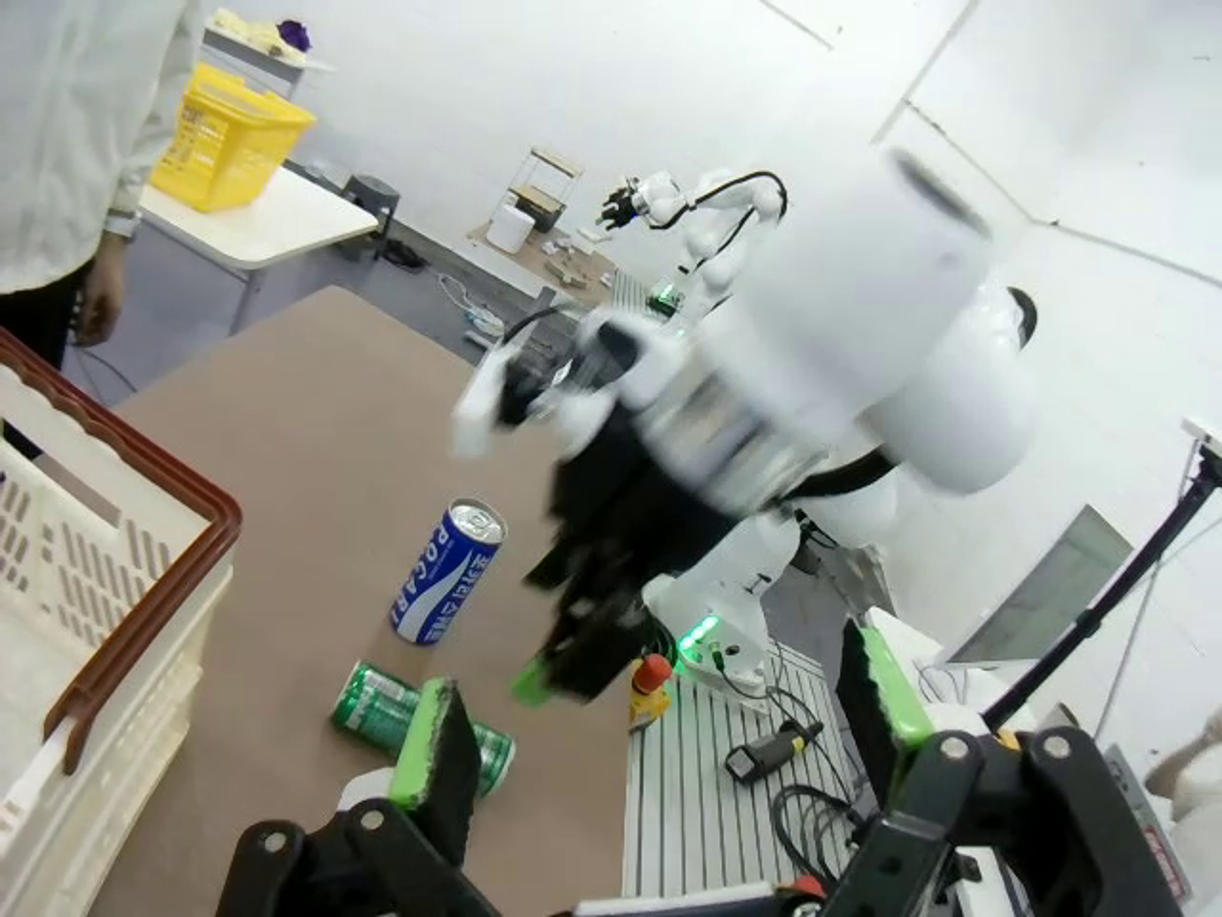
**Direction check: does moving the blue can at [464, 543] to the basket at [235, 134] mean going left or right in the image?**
left

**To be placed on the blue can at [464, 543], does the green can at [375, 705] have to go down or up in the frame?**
up

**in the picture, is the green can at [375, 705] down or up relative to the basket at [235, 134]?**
down

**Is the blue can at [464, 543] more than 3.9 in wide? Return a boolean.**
False

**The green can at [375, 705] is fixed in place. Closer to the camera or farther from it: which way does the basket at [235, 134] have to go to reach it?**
closer

